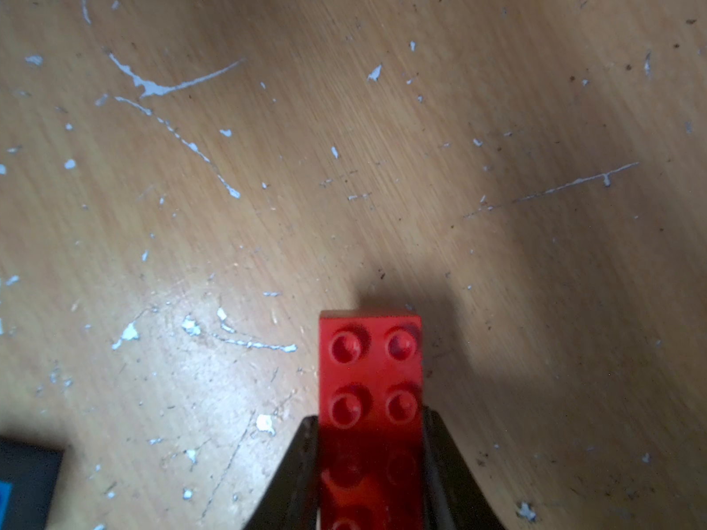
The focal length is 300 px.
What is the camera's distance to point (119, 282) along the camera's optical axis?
0.126m

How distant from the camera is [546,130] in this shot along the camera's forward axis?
12.9 centimetres

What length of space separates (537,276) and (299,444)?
11.2 centimetres

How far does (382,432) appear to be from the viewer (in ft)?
0.278

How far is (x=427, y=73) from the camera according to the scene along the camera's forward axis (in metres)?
0.130

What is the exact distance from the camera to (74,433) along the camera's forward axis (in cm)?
12.4

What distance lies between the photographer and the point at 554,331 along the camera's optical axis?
0.126 metres

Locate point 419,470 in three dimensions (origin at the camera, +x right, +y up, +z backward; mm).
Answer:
(19, -53, -83)

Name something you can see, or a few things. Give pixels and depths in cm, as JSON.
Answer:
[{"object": "red lego brick", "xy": [370, 362], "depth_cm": 8.5}]

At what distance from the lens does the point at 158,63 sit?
0.424 feet

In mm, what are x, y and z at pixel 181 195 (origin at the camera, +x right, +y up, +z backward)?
(-73, 28, -127)

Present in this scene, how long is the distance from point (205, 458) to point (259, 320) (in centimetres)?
5.7

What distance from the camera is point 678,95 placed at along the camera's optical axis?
131 mm

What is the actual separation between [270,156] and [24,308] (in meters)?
0.118

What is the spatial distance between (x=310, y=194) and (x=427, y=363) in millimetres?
83
